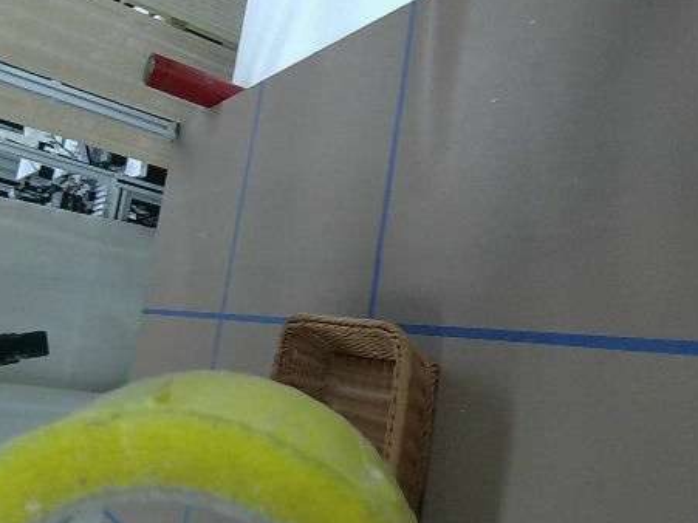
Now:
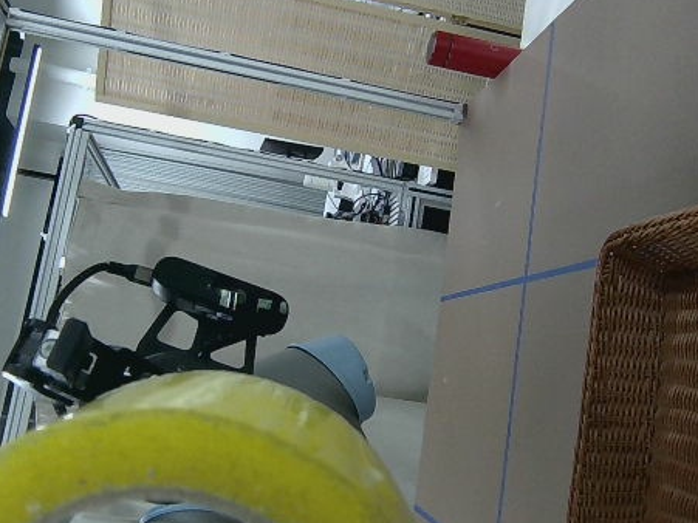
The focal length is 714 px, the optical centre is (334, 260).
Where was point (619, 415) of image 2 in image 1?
hidden
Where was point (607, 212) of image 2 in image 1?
[292, 278]
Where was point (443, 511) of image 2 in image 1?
[131, 517]
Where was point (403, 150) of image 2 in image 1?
[112, 141]
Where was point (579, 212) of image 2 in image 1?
[270, 270]
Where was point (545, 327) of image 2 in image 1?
[235, 365]
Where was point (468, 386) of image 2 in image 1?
hidden
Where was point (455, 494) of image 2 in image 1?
[144, 502]
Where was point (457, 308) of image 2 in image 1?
[157, 324]
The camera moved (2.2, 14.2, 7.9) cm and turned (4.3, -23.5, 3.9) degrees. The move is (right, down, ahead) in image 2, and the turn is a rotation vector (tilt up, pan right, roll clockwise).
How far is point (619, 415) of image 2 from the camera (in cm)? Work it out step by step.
Same point in image 1: hidden, so can't triangulate
Depth by eye ≈ 66.6 cm
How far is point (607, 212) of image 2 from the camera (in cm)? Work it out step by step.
Same point in image 1: (292, 278)
Lens distortion: small
Without the rotation = (292, 278) rotated by (-4.3, 23.5, -3.9) degrees = (600, 328)
Parallax in y = 328 − 212 = 116 px
Pixels from centre = 328 − 260 = 68 px
Depth = (focal length × move down − pixels from centre × move ahead) ÷ parallax = (714 × 14.2 − 68 × 7.9) ÷ 116 = (10138.8 − 537.2) ÷ 116 = 9601.6 ÷ 116 = 82.8 cm
